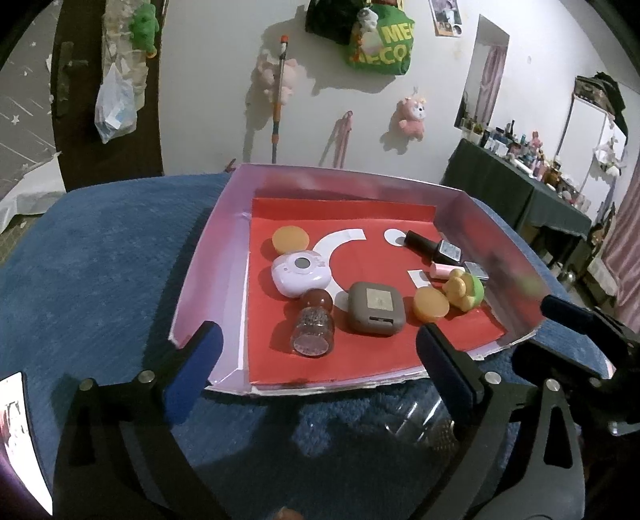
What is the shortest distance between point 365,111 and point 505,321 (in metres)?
1.28

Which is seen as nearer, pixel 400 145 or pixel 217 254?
pixel 217 254

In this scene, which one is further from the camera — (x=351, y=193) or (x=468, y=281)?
(x=351, y=193)

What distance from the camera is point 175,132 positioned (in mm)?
1099

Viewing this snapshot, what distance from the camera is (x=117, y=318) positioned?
0.16m

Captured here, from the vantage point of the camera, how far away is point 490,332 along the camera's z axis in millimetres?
203

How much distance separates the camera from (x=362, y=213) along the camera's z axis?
31.2 cm

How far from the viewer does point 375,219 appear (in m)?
0.32

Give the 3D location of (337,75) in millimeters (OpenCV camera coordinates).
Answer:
(99, -922, 1014)

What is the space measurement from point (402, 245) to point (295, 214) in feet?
0.45

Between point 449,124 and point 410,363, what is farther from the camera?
point 449,124

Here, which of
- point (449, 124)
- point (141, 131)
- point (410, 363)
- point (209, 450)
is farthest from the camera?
point (449, 124)

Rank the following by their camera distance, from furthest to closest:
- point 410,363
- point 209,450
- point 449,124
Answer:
point 449,124 > point 410,363 > point 209,450

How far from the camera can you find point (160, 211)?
28.2 cm

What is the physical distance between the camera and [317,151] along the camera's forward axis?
130.3cm

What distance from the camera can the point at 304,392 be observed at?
0.379 feet

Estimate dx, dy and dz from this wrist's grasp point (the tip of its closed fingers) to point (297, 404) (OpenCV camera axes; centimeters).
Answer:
(-1.3, 6.5, 1.3)

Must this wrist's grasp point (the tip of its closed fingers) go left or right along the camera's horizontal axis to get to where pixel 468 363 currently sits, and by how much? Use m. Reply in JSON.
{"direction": "right", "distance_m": 0.056}

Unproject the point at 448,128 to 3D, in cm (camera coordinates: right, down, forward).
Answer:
(82.0, -79.5, 124.1)

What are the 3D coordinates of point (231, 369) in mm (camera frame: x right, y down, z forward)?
(-60, 80, 154)

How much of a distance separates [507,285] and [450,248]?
8.9 cm

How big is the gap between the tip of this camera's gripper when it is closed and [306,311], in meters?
0.04

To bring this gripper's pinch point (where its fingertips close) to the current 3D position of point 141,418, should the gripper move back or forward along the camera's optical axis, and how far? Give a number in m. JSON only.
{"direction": "back", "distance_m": 0.085}

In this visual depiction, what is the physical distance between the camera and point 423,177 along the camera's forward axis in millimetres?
1466

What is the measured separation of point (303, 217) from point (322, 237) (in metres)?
0.04

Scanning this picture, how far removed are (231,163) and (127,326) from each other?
4.332 feet
